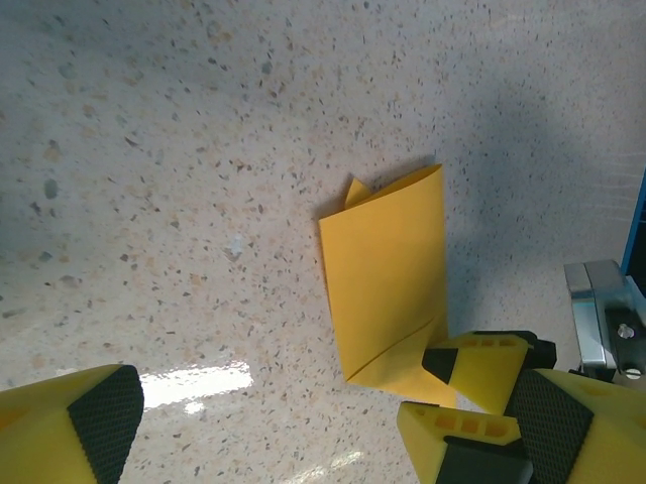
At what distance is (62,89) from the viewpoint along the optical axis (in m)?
0.110

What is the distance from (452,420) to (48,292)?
178 millimetres

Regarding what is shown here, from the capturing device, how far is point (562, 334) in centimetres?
45.6

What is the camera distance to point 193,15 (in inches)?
5.08

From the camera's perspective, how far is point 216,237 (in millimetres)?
149

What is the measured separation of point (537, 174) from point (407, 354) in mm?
197

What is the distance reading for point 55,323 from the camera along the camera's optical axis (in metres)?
0.120

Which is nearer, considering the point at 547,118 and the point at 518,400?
the point at 518,400

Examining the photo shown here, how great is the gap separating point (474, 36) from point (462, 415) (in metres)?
0.214

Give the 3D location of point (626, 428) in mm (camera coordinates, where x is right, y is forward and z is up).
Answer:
(50, 64, -31)

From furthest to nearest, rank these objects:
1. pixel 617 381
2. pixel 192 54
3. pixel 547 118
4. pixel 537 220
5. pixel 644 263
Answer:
pixel 644 263
pixel 537 220
pixel 547 118
pixel 617 381
pixel 192 54

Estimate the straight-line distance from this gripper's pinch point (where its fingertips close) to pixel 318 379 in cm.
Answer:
11.4

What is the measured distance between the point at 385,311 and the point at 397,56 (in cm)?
13.5

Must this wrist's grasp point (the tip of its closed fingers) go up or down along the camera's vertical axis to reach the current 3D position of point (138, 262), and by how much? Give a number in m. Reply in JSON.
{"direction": "up", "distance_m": 0.027}

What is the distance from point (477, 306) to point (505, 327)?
65mm

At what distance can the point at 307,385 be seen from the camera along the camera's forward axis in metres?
0.196

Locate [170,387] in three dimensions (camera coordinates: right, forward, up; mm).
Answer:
(-58, 148, -56)

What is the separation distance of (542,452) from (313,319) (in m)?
0.120

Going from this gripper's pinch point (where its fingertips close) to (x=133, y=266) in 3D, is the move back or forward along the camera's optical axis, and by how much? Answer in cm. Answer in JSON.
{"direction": "forward", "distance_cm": 3.9}

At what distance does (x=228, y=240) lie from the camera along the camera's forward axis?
153 mm

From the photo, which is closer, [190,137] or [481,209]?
[190,137]

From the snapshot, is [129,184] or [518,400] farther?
[129,184]

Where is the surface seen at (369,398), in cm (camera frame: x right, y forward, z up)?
(2.8, 23.3, -9.4)

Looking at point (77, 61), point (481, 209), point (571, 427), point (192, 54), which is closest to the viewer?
point (571, 427)

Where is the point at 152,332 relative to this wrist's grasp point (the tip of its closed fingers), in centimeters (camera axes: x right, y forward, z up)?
(-6.2, 4.7, 0.2)

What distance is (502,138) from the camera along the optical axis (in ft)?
0.911

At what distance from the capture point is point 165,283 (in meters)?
0.140
